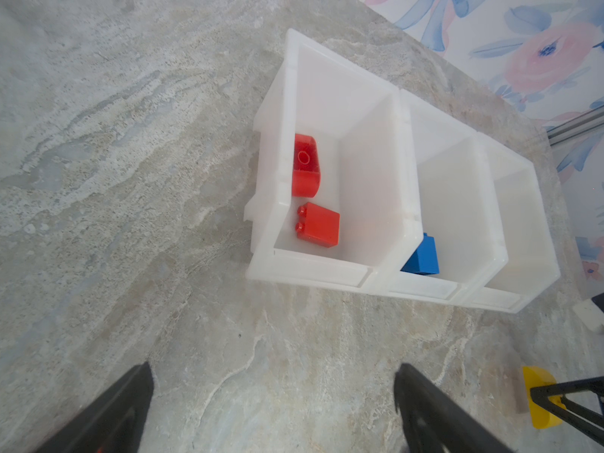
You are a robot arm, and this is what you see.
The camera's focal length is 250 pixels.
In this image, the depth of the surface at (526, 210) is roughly 35.5 centimetres.
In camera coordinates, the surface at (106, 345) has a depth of 15.6 centimetres.
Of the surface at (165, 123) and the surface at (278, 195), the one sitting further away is the surface at (165, 123).
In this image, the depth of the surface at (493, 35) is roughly 51.2 centimetres.
